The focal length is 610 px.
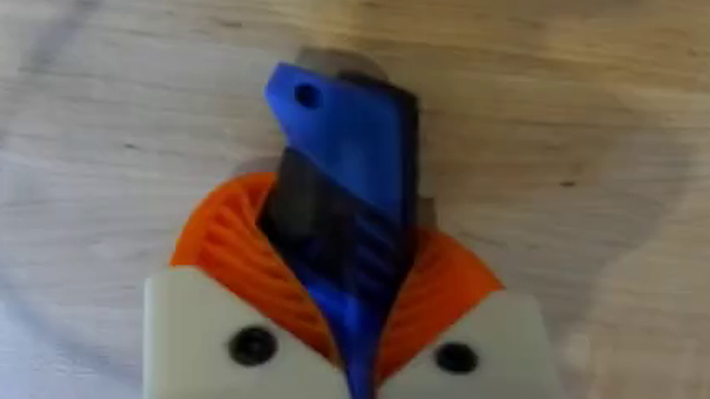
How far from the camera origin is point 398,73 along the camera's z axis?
19.4 cm

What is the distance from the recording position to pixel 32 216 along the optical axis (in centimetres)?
19.6

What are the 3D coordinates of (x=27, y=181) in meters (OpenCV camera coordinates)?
(-0.104, -0.006, 0.192)

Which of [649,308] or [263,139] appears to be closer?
[263,139]

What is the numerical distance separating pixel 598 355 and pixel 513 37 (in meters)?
0.13

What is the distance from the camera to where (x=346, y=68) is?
19.2 cm

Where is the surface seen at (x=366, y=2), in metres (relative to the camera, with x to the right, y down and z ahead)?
(0.004, -0.061, 0.187)

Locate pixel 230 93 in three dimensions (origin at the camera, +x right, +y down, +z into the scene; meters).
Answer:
(-0.039, -0.033, 0.191)

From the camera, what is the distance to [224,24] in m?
0.18

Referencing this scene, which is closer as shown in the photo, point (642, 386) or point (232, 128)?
point (232, 128)

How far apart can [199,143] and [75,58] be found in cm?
4.4

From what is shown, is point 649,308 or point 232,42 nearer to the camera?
point 232,42

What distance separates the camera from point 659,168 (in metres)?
0.21

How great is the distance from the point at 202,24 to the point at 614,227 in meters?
0.16

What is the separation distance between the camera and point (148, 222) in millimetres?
200

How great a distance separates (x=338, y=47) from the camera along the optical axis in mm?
190

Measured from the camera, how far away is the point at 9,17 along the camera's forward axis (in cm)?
17.8

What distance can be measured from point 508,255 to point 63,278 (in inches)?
6.04

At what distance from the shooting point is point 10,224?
196 millimetres

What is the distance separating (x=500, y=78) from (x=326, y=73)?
57 millimetres

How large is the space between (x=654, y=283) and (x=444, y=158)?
9.6 centimetres

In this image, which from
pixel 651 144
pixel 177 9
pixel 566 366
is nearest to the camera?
pixel 177 9

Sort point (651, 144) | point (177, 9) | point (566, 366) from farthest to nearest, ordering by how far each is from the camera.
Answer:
1. point (566, 366)
2. point (651, 144)
3. point (177, 9)
